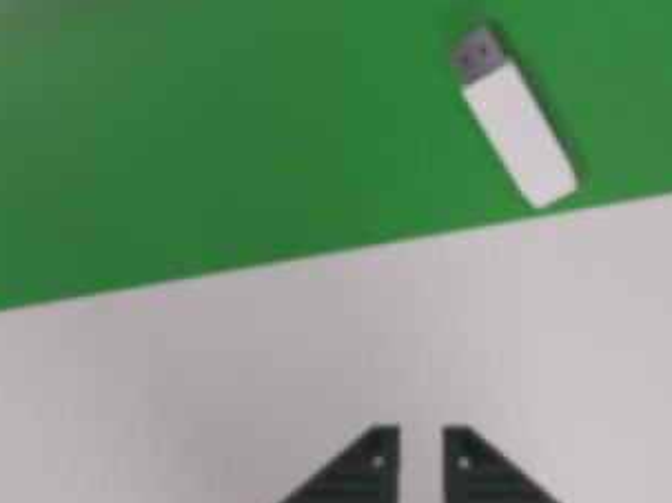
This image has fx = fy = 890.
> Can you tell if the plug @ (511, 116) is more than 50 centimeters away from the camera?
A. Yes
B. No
B
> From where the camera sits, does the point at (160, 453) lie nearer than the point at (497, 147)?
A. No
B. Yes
A
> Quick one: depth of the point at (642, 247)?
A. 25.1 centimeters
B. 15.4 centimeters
A
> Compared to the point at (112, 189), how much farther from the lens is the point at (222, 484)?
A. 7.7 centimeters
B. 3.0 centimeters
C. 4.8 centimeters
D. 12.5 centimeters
C
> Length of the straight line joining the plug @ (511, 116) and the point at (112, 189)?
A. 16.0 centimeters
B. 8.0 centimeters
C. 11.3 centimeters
C
